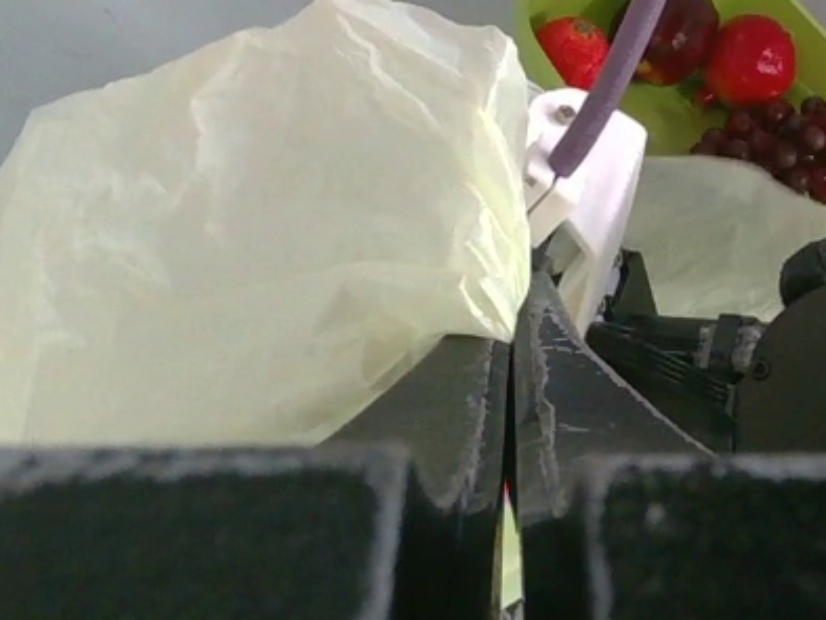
(1) More than 16 centimetres wide: is that true of the red fruit at <751, 70>?
Solution: No.
(2) What's the camera depth reading for the red fruit at <751, 70>? Roughly is fine.
Solution: Approximately 69 centimetres.
(3) Distance of the thin cream printed plastic bag at <249, 228> from the lens? Roughly is fine.
Solution: Approximately 15 centimetres.
